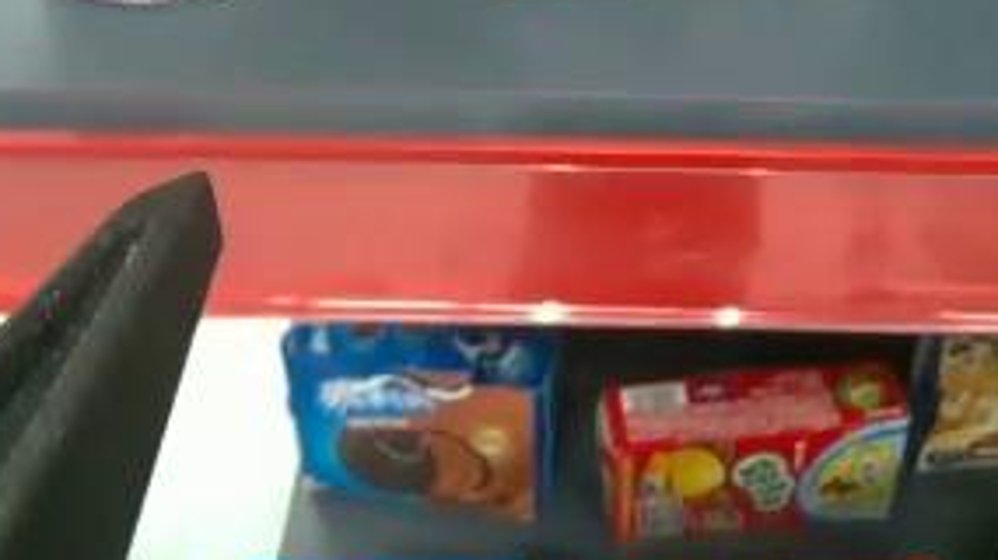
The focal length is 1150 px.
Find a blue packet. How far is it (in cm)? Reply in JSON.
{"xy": [418, 400], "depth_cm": 57.7}
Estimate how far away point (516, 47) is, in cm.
24.2
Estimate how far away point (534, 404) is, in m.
0.571
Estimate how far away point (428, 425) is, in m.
0.586
